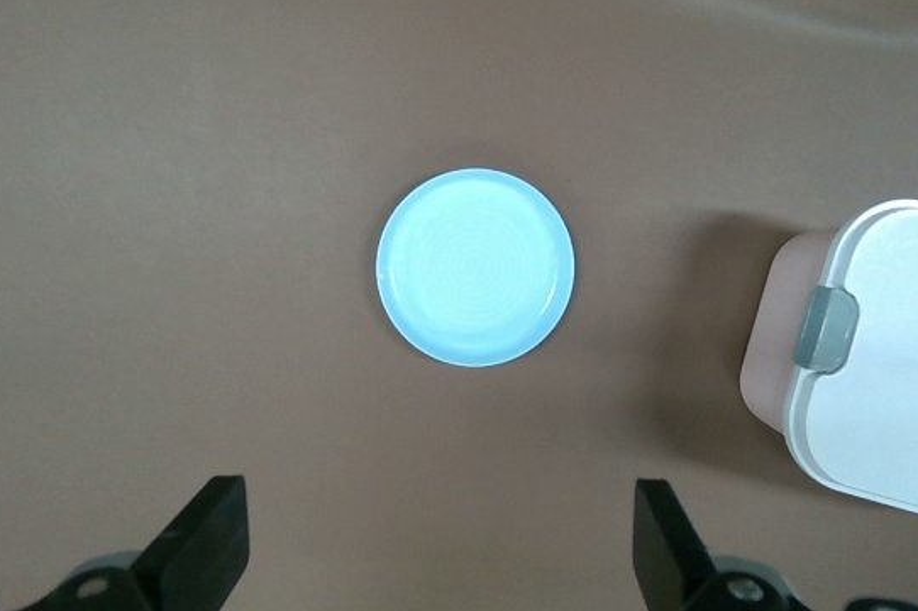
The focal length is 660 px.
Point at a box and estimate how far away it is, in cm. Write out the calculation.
Pixel: (908, 346)
Edge pixels: (879, 205), (879, 501)
Size in pixels = 501 - 205 = 296 px
Physical size: about 23.3 cm
Depth = focal length * physical size / size in pixels = 660 * 23.3 / 296 = 52.0 cm
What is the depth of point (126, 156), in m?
0.604
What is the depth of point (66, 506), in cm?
61.2
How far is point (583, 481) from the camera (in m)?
0.652
